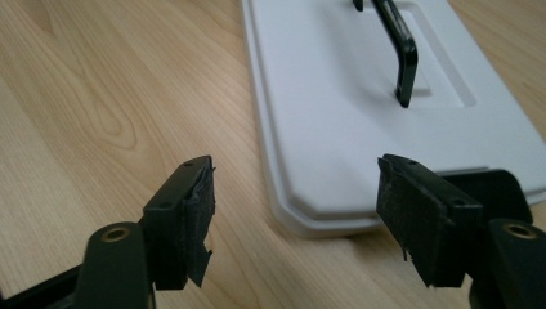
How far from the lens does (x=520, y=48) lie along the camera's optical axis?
0.888 ft

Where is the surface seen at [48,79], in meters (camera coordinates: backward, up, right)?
(-0.181, 0.049, -0.146)

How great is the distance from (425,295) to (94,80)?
0.24m

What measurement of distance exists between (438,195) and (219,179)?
0.396ft

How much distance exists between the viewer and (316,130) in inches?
6.20

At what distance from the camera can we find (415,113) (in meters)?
0.17

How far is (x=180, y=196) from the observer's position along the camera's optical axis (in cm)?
7.2

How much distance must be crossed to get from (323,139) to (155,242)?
108 mm

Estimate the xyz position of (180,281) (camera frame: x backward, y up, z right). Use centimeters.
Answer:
(-7.1, -3.2, -2.3)

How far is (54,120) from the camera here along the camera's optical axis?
0.551ft

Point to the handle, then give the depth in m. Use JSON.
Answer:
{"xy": [399, 44], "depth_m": 0.146}

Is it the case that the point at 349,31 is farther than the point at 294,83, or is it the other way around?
the point at 349,31

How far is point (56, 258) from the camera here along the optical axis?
135mm

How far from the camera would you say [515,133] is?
0.18 metres

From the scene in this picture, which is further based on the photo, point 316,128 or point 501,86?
point 501,86

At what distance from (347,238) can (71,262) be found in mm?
143

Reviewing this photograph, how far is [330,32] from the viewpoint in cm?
20.0

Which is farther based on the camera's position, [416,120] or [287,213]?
[416,120]
